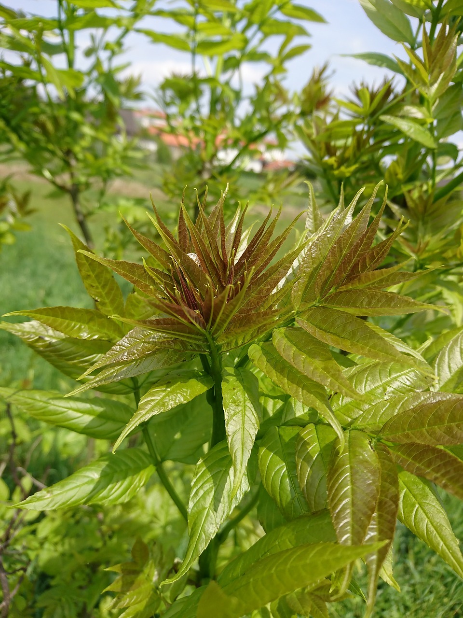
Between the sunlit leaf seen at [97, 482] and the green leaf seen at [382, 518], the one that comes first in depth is the green leaf.
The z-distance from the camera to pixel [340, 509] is 11.9 inches.
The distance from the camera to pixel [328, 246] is 13.7 inches.
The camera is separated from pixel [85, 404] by 16.4 inches.
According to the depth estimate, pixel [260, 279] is 13.5 inches from the camera.
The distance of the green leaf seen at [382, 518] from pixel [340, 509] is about 0.9 inches.
